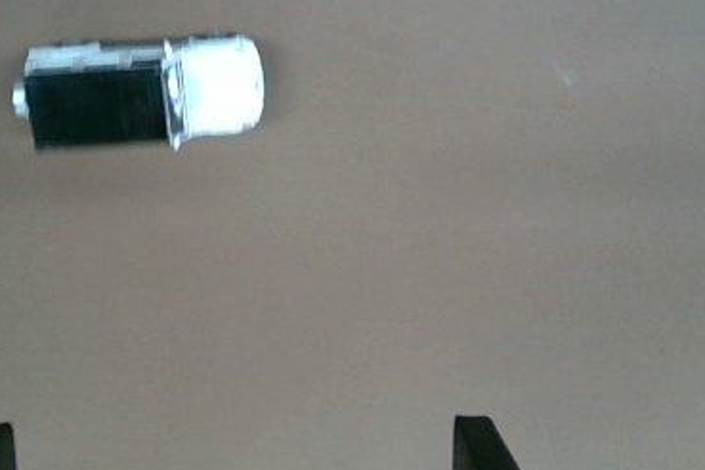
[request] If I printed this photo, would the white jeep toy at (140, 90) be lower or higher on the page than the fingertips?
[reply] Higher
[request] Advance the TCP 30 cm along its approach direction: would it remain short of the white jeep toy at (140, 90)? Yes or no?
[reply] No
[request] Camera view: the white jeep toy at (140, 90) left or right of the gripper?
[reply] Left
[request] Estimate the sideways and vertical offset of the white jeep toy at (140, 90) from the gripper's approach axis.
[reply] Left: 6.5 cm, then up: 7.6 cm
